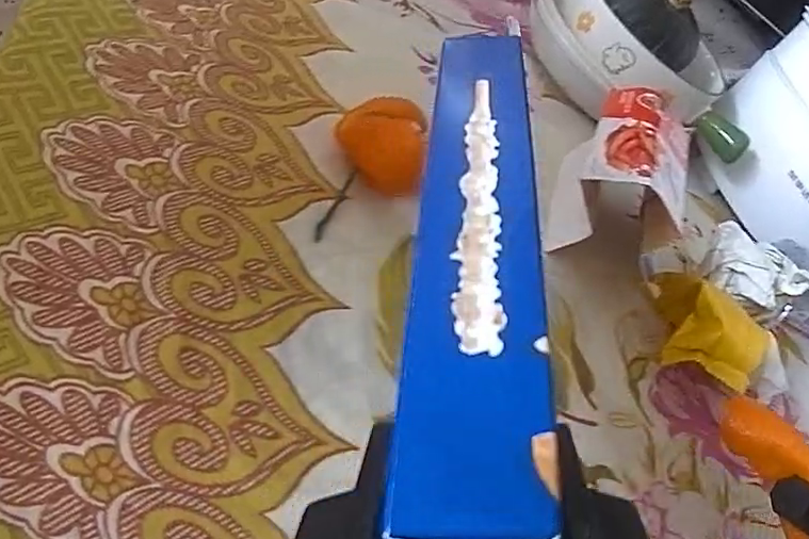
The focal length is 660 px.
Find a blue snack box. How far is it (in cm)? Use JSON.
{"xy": [470, 516], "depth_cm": 8.6}
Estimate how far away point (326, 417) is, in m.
0.224
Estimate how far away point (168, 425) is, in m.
0.187
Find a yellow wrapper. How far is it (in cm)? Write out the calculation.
Pixel: (718, 338)
Edge pixels: (690, 363), (720, 290)
Apparent span = √((720 − 690)² + (363 − 290)²) = 79 px
Physical span ≈ 4.0 cm
Distance = focal length × physical span / apparent span = 660 × 4.0 / 79 = 33.4 cm
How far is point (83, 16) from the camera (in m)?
0.255
